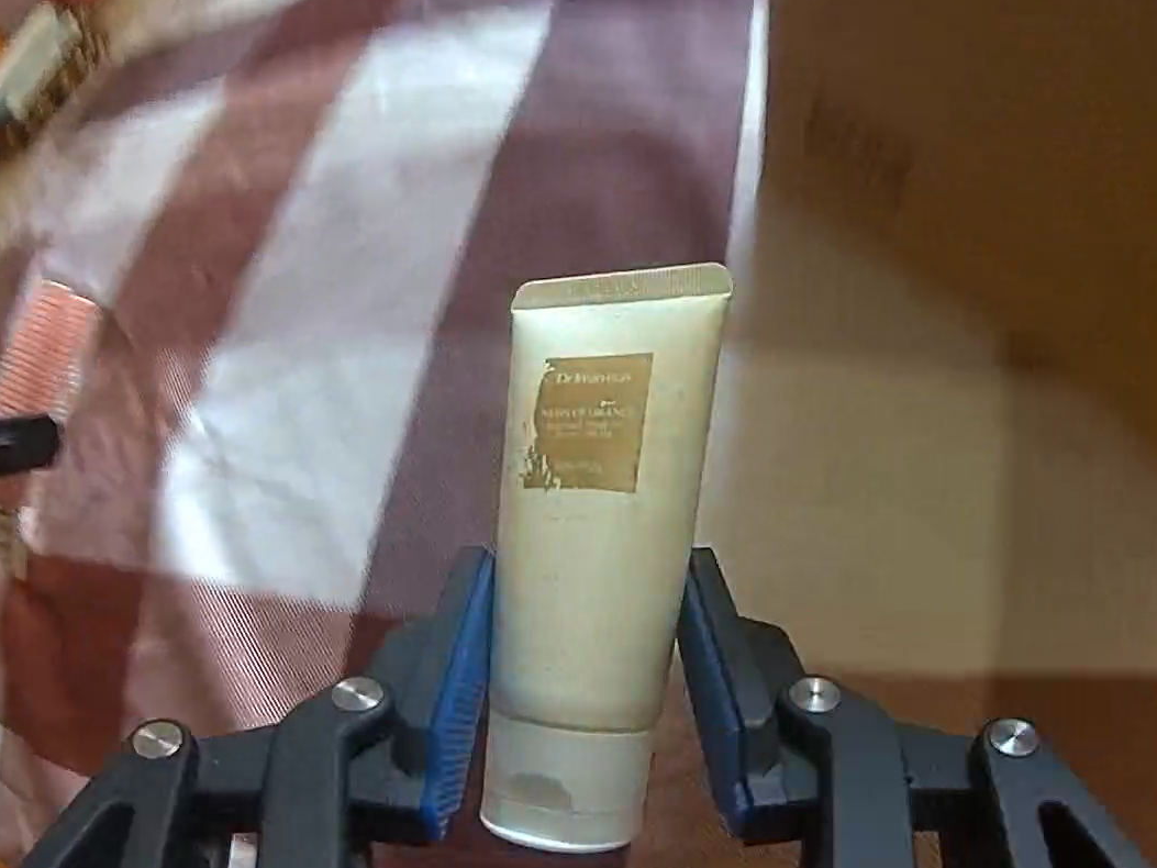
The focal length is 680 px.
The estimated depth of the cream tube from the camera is 10.0 cm.
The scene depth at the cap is 9.5 cm.
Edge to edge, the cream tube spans 3.1 cm.
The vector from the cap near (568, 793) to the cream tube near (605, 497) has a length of 5.0 cm.
